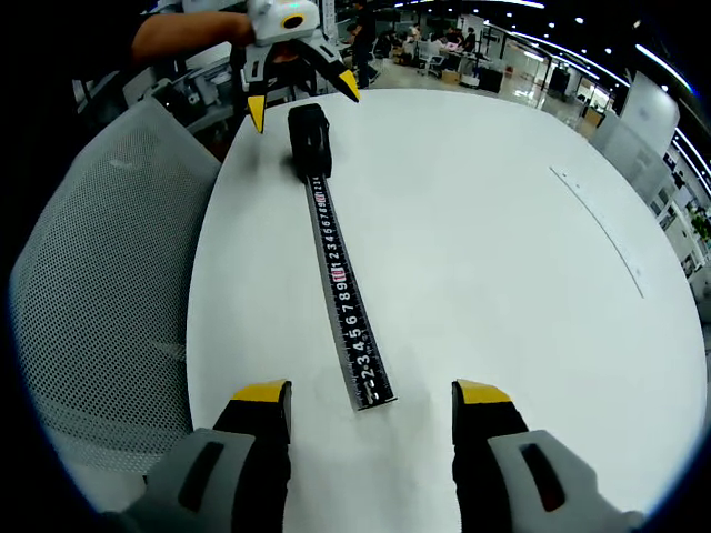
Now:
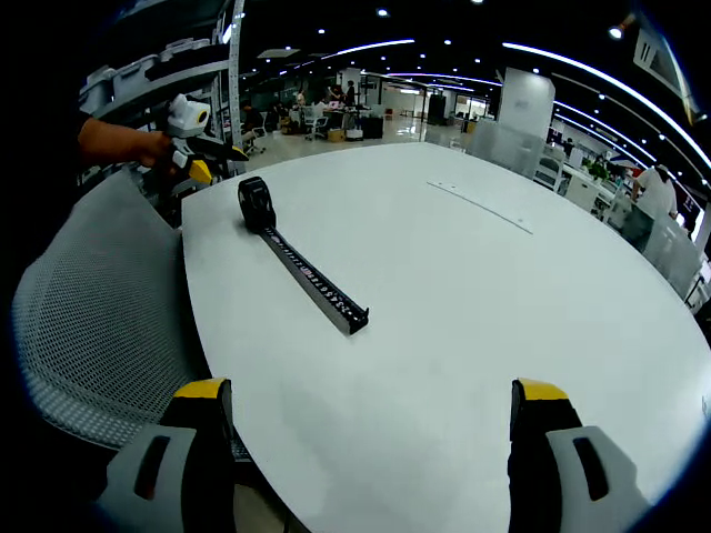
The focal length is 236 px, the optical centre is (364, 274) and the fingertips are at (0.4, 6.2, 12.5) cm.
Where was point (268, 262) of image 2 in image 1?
[302, 222]
